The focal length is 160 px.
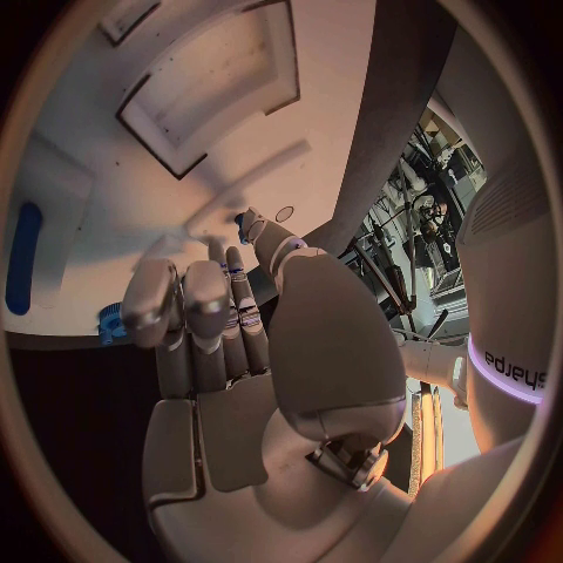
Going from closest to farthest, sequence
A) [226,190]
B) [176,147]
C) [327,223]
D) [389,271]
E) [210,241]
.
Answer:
[176,147], [226,190], [210,241], [327,223], [389,271]

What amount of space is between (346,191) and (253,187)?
15.9 cm

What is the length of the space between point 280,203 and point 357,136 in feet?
0.313

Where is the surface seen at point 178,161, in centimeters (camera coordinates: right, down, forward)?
(-4.4, -4.3, 5.5)

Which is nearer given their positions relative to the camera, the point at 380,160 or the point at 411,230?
the point at 380,160

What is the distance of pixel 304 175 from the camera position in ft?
0.425

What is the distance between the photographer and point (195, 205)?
0.104 meters

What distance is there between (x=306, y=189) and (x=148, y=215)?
14.1 cm

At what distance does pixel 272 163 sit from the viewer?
104 mm

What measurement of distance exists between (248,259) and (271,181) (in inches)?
4.92

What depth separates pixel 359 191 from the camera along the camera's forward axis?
22.4 cm

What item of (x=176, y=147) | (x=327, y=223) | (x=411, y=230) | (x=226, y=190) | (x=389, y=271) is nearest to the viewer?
(x=176, y=147)

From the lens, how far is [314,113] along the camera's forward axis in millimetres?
83

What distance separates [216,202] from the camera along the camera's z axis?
110 millimetres

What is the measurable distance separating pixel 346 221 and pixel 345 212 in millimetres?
46

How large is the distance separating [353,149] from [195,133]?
153 mm

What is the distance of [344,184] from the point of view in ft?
0.615

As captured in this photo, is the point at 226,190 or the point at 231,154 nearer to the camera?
the point at 231,154

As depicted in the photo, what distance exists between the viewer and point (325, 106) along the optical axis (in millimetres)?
80

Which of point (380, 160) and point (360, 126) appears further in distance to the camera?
point (380, 160)

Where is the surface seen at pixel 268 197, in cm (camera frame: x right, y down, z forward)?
(-0.8, -5.7, 13.1)

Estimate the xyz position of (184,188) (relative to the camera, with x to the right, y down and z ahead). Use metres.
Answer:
(-0.061, -0.048, 0.087)

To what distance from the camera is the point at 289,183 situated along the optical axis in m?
0.128
